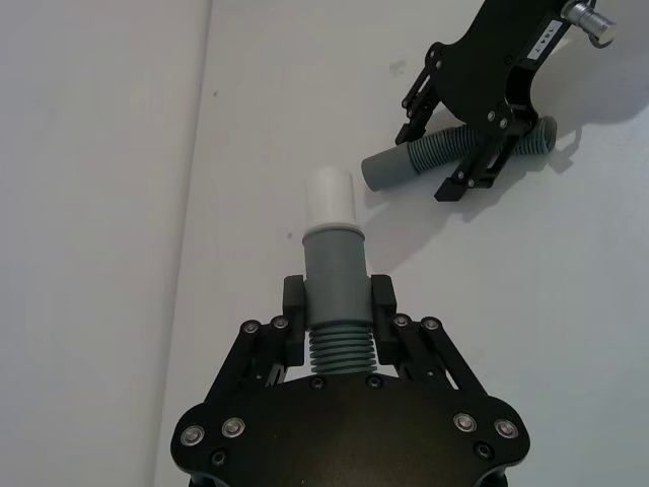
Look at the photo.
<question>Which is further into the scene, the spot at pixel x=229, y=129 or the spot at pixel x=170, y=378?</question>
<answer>The spot at pixel x=229, y=129 sits farther back.</answer>
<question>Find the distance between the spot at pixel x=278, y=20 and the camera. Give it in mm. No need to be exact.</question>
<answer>I'd estimate 512 millimeters.</answer>
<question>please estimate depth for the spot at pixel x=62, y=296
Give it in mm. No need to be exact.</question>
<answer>Close to 373 millimeters.</answer>
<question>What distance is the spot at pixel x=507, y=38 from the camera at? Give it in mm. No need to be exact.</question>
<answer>206 millimeters, roughly.</answer>
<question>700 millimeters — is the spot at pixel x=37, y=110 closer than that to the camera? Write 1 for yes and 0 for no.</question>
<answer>1</answer>
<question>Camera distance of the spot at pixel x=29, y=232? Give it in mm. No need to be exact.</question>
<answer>About 361 millimeters from the camera.</answer>
